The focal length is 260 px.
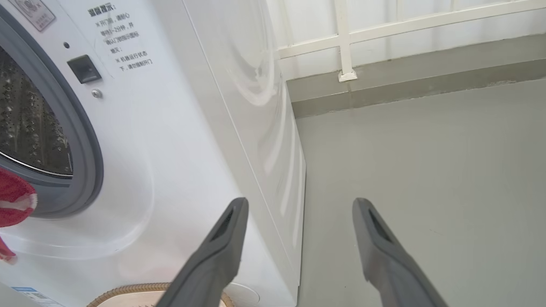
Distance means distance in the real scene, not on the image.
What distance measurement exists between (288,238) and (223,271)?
42.9 cm

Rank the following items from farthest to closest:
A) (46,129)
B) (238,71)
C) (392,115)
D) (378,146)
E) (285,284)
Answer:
1. (392,115)
2. (378,146)
3. (46,129)
4. (285,284)
5. (238,71)

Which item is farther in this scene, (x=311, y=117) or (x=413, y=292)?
(x=311, y=117)

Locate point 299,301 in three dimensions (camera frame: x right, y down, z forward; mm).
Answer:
(53, 303, 503)

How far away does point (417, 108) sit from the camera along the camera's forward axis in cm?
99.0

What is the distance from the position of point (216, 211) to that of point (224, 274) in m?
0.257

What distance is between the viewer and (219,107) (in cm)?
28.9

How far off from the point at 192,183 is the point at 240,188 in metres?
0.054

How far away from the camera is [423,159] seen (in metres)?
0.751

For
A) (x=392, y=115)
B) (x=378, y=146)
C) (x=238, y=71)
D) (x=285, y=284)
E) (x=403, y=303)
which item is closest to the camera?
(x=403, y=303)

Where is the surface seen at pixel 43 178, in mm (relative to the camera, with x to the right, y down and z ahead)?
(-385, 42, 453)

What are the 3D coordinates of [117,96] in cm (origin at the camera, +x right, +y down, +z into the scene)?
(-15.2, -5.4, 27.2)

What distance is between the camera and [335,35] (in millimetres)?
1134

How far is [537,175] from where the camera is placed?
1.933ft

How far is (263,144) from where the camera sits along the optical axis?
425 mm

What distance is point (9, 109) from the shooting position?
598 mm

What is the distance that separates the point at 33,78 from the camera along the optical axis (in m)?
0.272

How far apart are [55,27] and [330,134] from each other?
0.859 meters

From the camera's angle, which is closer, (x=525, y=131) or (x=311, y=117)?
(x=525, y=131)

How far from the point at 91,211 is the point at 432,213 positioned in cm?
67.7

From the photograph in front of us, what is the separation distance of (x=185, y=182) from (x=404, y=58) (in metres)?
1.250

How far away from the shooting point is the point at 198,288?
0.223ft
